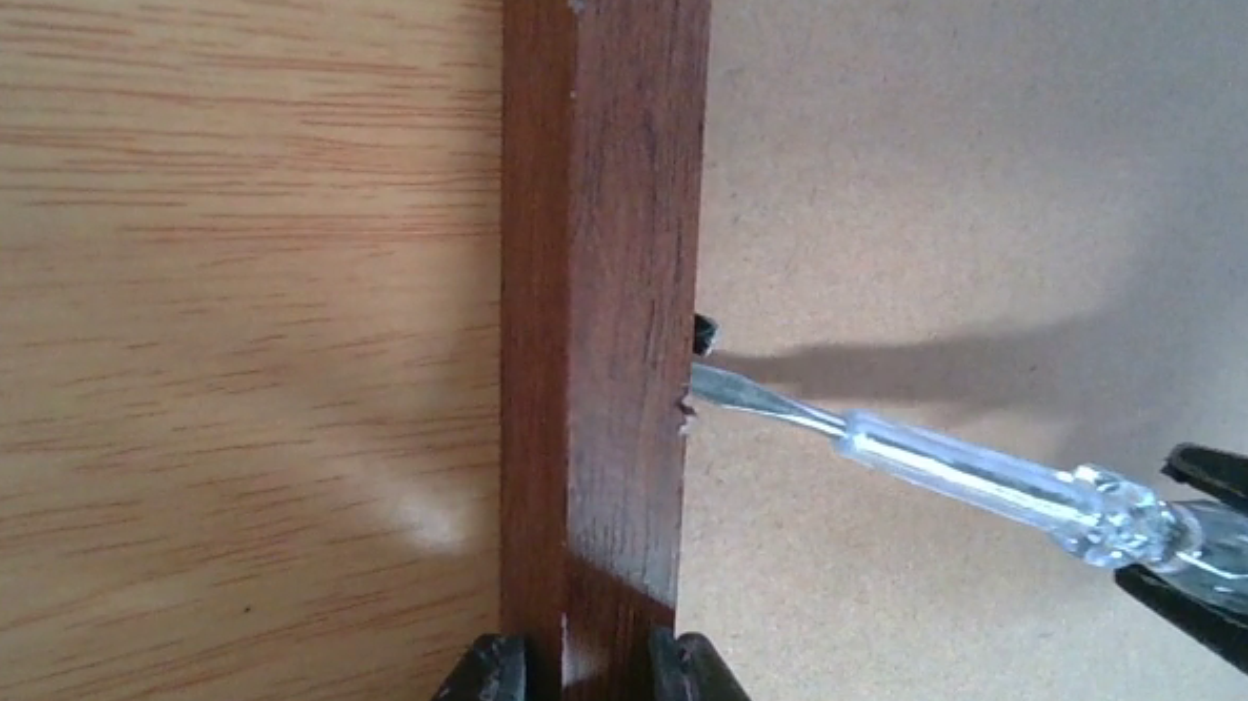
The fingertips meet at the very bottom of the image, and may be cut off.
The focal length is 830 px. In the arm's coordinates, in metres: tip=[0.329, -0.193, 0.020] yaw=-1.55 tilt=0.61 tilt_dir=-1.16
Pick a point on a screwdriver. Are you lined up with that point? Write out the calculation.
Screwdriver: pixel (1206, 548)
Spot straight below the gripper: (590, 677)
Gap right in the picture ≈ 0.083 m
Gap up in the picture ≈ 0.007 m
Picture right, in the arm's axes = (cos(yaw), sin(yaw)) = (cos(-1.55), sin(-1.55)) = (0.021, -1.000)
Picture up, in the arm's axes = (-sin(yaw), cos(yaw)) = (1.000, 0.021)
Move = gap right * picture right + gap up * picture up = 0.083 * (0.021, -1.000) + 0.007 * (1.000, 0.021) = (0.009, -0.083) m
Target = tip + move = (0.329, -0.193) + (0.009, -0.083) = (0.338, -0.276) m
Length of the move = sqrt(0.009^2 + (-0.083)^2) = 0.083 m
Lined up (within 0.02 m)? 0.083 >= 0.02, so no
